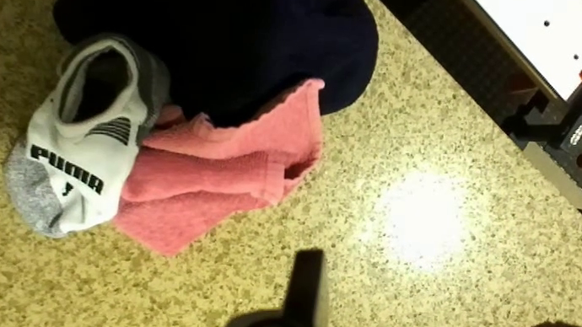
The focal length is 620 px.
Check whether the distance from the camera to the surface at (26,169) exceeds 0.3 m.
yes

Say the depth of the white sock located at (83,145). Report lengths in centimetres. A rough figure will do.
43

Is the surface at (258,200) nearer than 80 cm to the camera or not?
yes

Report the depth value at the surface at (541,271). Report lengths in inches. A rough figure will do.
21

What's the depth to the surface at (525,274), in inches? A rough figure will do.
21

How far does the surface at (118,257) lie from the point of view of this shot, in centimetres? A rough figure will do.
52

